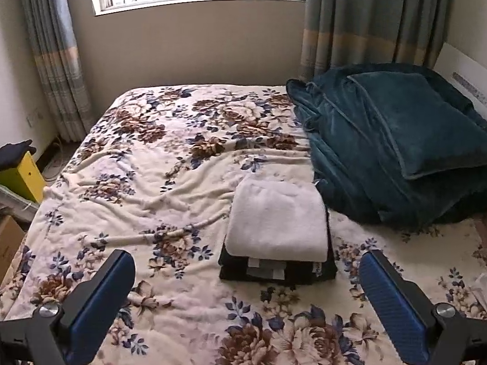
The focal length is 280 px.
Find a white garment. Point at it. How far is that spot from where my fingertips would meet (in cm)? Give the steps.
Where the fingertips would meet: pixel (244, 244), depth ≈ 13.1 cm
White garment: pixel (277, 219), depth ≈ 66.4 cm
Forward = object depth − fingertip depth = 66.4 − 13.1 = 53.3 cm
Right of the fingertips ≈ 7.9 cm
Down from the fingertips ≈ 7.9 cm
Straight-line distance = √(forward² + right² + down²) = √(53.3² + 7.9² + 7.9²) = 54.5 cm
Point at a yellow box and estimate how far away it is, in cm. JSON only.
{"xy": [25, 180], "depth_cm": 124.5}
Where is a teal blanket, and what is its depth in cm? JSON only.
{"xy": [405, 154], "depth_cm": 72.9}
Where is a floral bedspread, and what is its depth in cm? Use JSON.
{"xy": [203, 362], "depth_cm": 50.3}
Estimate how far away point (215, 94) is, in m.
1.36
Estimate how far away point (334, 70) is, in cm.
116.6
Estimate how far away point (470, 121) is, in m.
0.69
